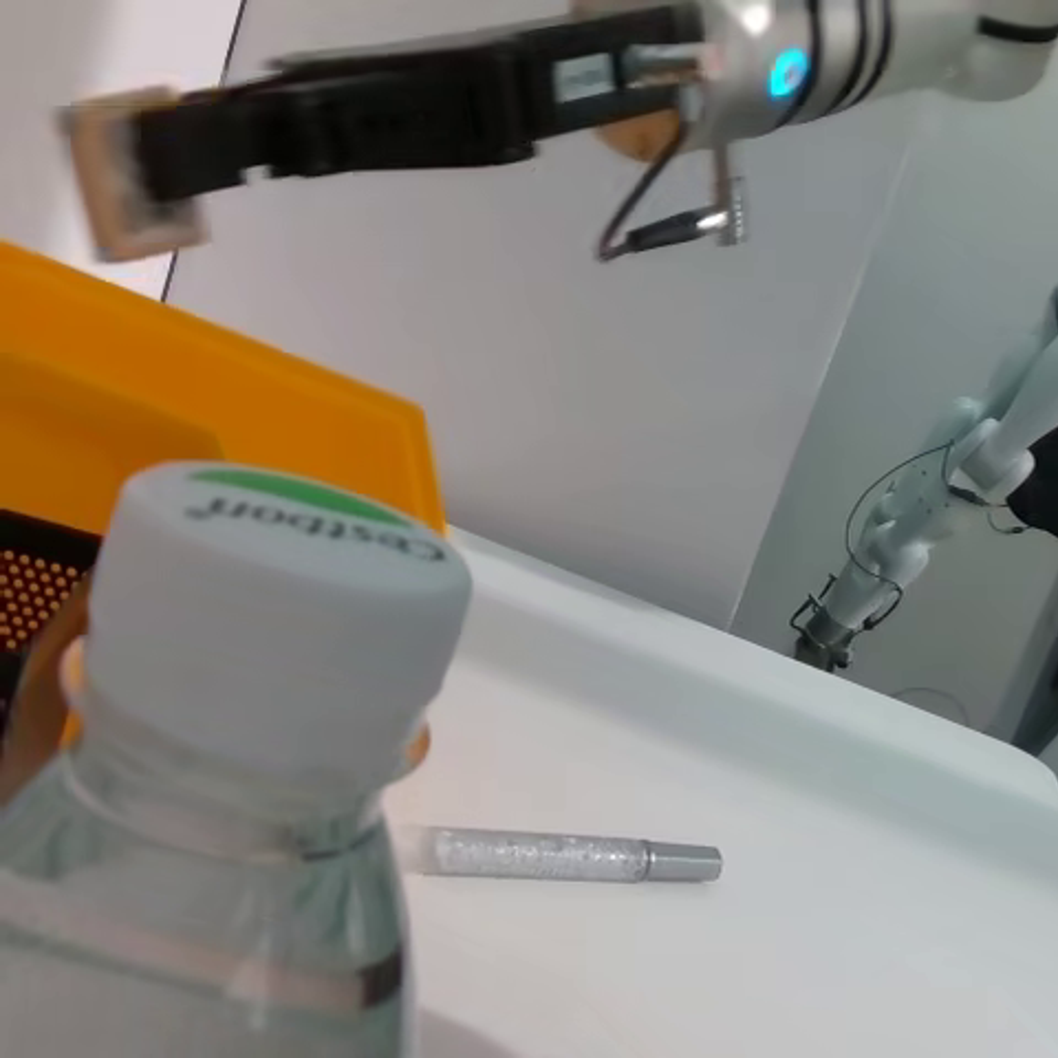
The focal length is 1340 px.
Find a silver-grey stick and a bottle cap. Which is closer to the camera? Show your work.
Silver-grey stick: pixel (428, 849), depth ≈ 42.0 cm
Bottle cap: pixel (276, 616), depth ≈ 10.9 cm
Comparison: 10.9 < 42.0
Answer: bottle cap
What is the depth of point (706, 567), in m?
0.855
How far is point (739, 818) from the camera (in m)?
0.545
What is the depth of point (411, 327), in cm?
83.3
